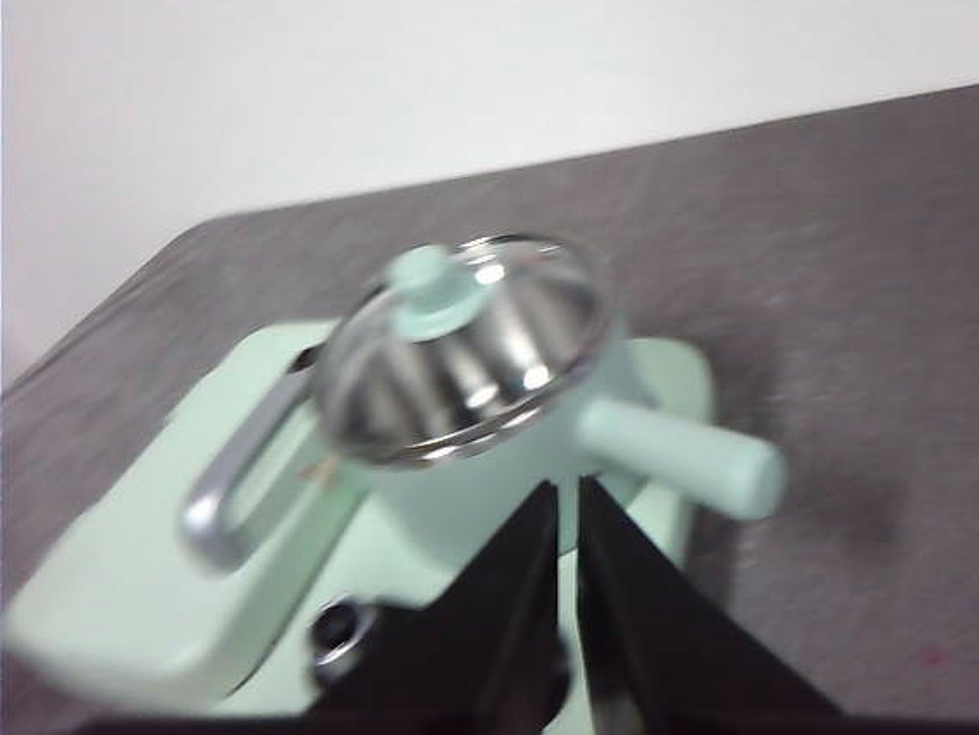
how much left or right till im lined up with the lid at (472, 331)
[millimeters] Estimate: 45 millimeters left.
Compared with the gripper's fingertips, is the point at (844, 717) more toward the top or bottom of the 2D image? The point at (844, 717) is nearer the bottom of the 2D image than the gripper's fingertips.
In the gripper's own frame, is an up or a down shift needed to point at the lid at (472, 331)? The gripper should go down.
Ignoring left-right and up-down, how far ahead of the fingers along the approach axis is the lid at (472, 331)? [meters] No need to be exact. 0.24 meters in the pointing direction.
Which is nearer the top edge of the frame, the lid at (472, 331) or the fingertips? The lid at (472, 331) is nearer the top of the frame than the fingertips.
